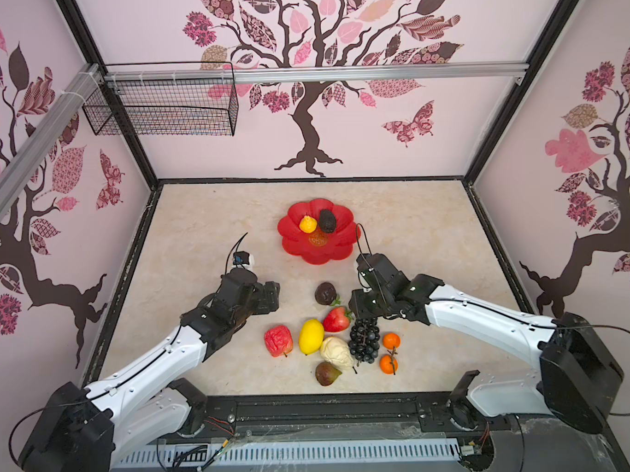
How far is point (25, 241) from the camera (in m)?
0.70
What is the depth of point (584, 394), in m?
0.41
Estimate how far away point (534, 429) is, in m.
0.74
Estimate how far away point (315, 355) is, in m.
0.82
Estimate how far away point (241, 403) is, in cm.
78.4
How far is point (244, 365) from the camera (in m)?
0.83
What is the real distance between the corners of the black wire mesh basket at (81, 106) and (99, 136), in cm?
8.2
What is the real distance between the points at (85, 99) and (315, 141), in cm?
67.9
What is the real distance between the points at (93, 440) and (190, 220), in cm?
78.6
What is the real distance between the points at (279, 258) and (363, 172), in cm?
49.1
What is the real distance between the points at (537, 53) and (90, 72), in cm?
118.3
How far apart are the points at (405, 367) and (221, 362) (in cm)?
45.3
